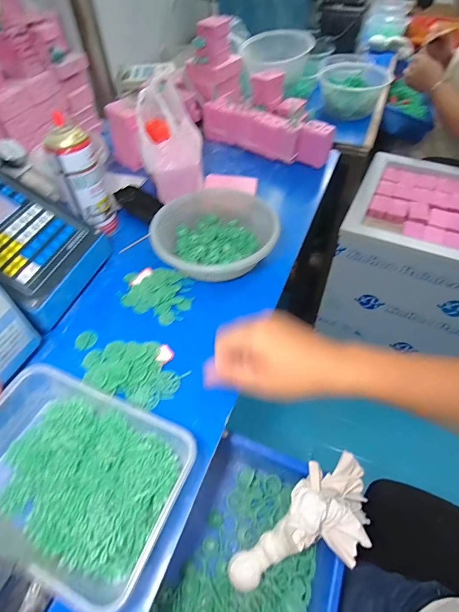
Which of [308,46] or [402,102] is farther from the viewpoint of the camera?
[402,102]

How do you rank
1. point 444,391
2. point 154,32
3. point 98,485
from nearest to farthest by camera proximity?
point 444,391
point 98,485
point 154,32

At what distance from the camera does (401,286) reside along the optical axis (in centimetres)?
85.4

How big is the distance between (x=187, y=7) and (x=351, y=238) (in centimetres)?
100.9

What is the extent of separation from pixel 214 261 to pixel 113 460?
0.295 meters

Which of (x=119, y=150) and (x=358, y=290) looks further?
(x=358, y=290)

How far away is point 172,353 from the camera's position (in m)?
0.433

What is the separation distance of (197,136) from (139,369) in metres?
0.426

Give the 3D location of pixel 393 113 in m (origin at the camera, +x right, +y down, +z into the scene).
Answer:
(0.505, -0.592, 1.053)

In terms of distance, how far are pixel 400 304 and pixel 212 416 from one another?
0.706m

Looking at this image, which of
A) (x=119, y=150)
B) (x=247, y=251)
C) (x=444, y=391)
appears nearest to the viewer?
(x=444, y=391)

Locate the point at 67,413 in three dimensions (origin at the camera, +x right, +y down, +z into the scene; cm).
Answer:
(-17.6, 11.6, 37.2)

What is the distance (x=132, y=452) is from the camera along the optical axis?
1.121 feet

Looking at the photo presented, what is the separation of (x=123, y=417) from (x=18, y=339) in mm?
159

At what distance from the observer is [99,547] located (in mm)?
292

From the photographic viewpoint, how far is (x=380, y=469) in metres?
1.026

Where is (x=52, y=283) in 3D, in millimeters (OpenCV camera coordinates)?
(-232, -30, 449)

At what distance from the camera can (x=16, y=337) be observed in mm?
393

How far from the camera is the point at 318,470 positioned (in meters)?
0.427

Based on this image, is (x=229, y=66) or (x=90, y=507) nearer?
(x=90, y=507)

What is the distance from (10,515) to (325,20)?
4.574 feet

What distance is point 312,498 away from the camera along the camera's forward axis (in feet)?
1.329

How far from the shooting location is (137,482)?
1.061 ft
